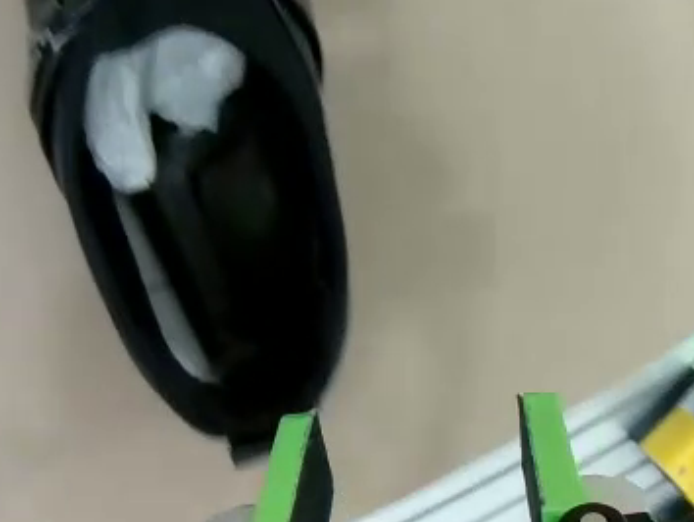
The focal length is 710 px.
The camera sees the surface at (502, 161) at a depth of 275 mm.
The camera sees the surface at (426, 118) at a depth of 264 mm.
The camera sees the surface at (673, 26) at a depth of 274 mm.
The camera sees the surface at (295, 30) at a depth of 163 mm.
